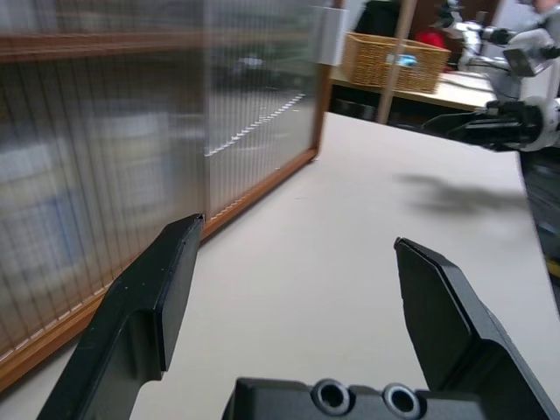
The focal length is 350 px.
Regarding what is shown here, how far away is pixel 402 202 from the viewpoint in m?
0.41

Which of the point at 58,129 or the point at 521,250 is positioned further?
the point at 521,250

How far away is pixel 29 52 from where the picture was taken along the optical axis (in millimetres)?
143

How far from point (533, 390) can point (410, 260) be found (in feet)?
0.14

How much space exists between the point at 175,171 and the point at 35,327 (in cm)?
12.4

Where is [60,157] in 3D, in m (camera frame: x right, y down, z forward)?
(-0.108, -0.027, 0.169)

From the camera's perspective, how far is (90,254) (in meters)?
0.20

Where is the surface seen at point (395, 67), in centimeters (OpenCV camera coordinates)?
(32.4, -40.4, 96.0)

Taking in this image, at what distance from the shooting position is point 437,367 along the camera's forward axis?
81 mm

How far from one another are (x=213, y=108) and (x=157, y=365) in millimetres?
215

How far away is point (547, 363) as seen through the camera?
23.2 centimetres

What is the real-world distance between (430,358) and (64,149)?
0.591 ft

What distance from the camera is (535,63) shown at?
41.0cm

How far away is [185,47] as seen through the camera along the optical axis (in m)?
0.22

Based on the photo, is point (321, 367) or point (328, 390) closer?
point (328, 390)

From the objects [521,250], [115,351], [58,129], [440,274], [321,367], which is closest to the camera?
[115,351]

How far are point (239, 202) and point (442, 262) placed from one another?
0.26 meters

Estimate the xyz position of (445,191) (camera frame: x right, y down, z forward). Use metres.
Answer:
(0.216, -0.027, 0.446)

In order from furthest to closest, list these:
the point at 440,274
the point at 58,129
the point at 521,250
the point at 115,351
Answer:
1. the point at 521,250
2. the point at 58,129
3. the point at 440,274
4. the point at 115,351

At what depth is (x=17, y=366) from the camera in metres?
0.18

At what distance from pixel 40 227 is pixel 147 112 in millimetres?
87

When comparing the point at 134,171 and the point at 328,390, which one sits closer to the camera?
the point at 328,390

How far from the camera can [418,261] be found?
95 mm
